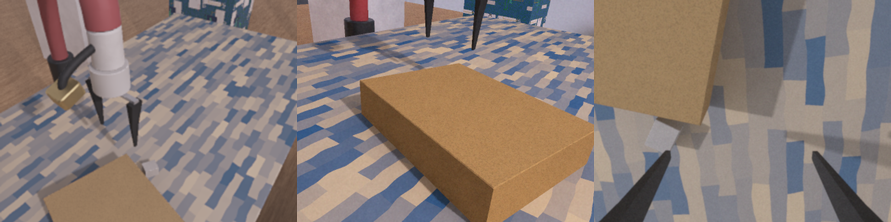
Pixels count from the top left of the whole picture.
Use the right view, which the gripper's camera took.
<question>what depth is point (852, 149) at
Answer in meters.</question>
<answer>About 0.241 meters</answer>
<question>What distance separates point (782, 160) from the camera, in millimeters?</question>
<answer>About 245 millimeters</answer>
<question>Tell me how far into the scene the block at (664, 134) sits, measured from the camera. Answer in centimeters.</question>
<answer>About 21.2 centimeters</answer>
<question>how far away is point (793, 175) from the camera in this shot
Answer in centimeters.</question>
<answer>About 25.1 centimeters</answer>
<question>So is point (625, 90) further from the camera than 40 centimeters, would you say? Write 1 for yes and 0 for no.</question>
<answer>0</answer>
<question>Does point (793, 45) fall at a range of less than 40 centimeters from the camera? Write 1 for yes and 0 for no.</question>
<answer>1</answer>
